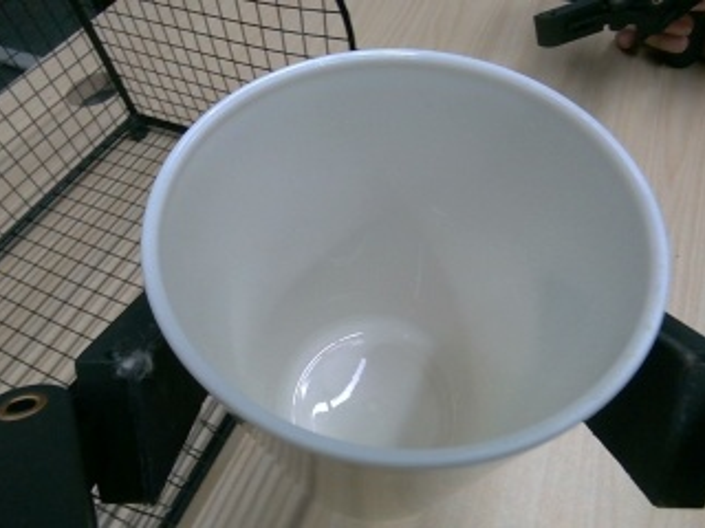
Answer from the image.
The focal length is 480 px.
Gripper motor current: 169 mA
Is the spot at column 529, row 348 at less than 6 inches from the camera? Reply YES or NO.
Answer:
YES
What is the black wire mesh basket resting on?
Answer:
The basket is on a light wood-grain surface.
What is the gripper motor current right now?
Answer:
169 mA
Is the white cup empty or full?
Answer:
It looks empty.
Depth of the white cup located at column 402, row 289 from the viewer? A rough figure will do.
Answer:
Approximately 5 inches.
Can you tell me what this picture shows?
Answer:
A white cup is seen from above between two black gripper jaws, with a black wire mesh basket and a light wood-grain surface behind it.
